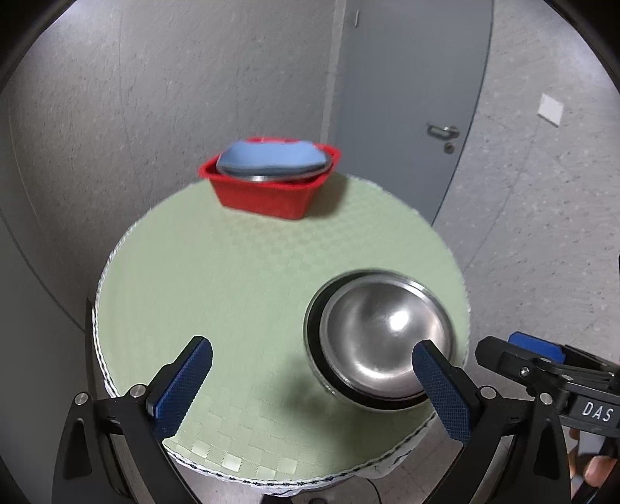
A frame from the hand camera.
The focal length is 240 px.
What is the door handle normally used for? It is used to open and close the door.
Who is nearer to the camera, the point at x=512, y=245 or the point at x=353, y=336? the point at x=353, y=336
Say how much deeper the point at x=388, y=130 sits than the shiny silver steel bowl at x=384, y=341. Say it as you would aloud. eighty-seven centimetres
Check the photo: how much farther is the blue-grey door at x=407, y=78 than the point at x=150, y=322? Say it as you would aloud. fifty-eight centimetres
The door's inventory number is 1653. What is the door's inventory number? 1653
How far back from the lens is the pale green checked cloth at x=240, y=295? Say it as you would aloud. thirty-one centimetres
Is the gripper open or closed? It is open.
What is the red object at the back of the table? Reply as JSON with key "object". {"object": "plastic tub"}
